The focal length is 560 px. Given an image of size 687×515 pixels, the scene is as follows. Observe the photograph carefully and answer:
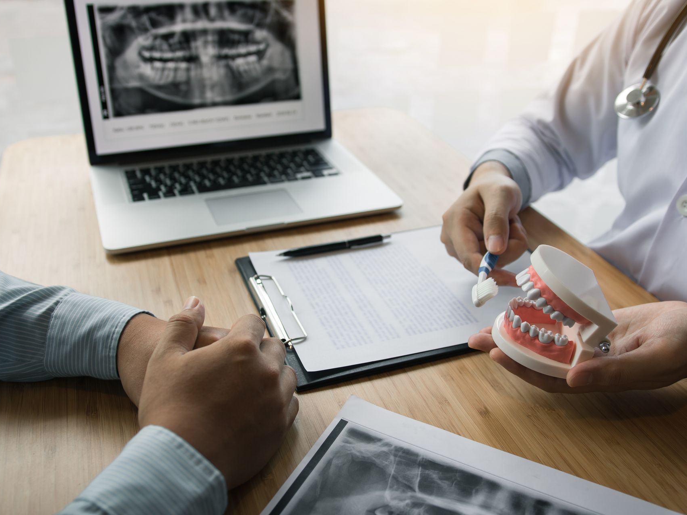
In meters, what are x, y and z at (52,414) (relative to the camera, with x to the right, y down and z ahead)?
(-0.32, 0.17, 0.62)

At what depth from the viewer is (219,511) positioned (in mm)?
499

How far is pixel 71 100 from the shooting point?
2058mm

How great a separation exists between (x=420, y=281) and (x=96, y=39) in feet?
2.53

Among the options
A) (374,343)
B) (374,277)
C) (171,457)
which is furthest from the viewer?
(374,277)

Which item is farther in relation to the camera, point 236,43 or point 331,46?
point 331,46

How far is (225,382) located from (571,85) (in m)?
0.92

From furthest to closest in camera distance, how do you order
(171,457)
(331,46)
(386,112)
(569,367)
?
1. (331,46)
2. (386,112)
3. (569,367)
4. (171,457)

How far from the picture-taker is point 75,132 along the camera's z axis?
1.59 meters

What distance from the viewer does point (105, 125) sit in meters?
1.12

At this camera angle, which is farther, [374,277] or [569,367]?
[374,277]

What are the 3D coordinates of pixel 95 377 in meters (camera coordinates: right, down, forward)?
(-0.29, 0.14, 0.66)

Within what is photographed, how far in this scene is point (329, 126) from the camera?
127cm

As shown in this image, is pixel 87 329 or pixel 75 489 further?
pixel 87 329

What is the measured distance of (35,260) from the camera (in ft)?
2.91

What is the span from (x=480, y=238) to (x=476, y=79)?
1740 millimetres

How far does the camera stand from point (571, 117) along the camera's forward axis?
1102 millimetres

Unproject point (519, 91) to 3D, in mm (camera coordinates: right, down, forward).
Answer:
(753, -710, 2370)

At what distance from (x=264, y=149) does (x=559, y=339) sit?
32.2 inches

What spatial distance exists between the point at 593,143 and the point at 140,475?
1.02 metres

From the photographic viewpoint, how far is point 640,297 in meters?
0.82

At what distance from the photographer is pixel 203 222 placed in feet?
3.19

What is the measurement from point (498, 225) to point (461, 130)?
147 centimetres
